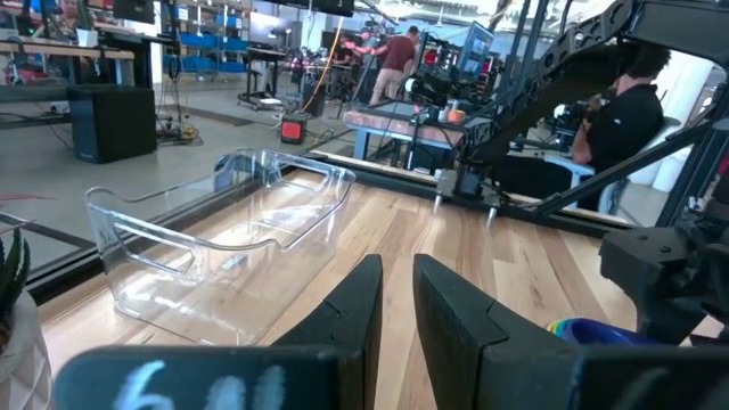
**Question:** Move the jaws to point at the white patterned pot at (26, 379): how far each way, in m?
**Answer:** left 0.138 meters and down 0.053 meters

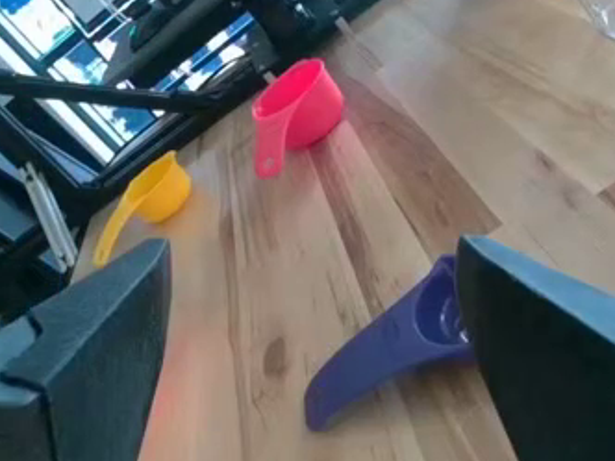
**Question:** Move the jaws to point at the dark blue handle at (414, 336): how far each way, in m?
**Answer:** right 0.060 meters and down 0.121 meters

